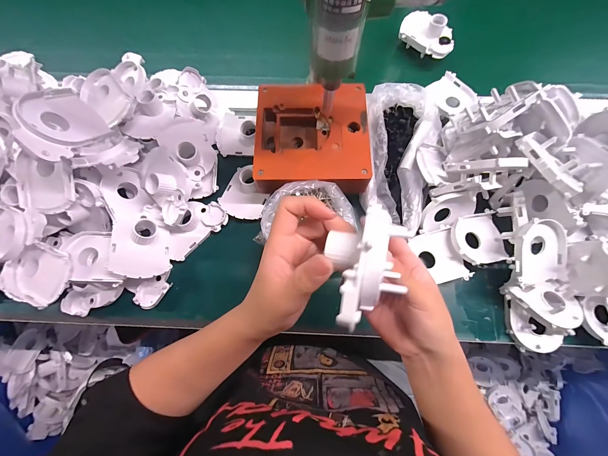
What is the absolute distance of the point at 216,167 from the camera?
0.384 m

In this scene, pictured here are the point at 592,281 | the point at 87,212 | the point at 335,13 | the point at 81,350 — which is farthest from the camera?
the point at 81,350

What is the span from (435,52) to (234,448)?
1.888 feet

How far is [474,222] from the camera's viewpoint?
357mm

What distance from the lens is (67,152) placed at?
28.6 centimetres

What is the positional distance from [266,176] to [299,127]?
10.9cm

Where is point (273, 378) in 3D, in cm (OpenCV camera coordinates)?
(-3.9, 19.2, 33.4)

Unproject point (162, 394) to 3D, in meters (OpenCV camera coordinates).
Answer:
(-0.130, 0.152, 0.240)

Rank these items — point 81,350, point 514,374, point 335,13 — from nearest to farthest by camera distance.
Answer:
point 335,13
point 81,350
point 514,374

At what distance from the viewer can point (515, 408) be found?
0.616m

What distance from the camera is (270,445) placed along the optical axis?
0.188m

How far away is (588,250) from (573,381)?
0.535 m

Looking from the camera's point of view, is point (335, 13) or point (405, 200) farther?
point (405, 200)

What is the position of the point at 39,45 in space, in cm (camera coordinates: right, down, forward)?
(-96.7, -66.8, 95.5)

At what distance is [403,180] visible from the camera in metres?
0.361

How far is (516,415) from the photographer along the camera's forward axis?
2.033 ft

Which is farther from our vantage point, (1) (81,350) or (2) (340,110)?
(1) (81,350)

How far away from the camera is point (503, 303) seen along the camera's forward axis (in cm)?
34.4

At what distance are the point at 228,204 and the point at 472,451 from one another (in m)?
0.385

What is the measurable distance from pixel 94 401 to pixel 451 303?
0.423 m

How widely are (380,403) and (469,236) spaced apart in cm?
23.5

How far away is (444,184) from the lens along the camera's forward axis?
34.1 centimetres

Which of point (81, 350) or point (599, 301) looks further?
point (81, 350)
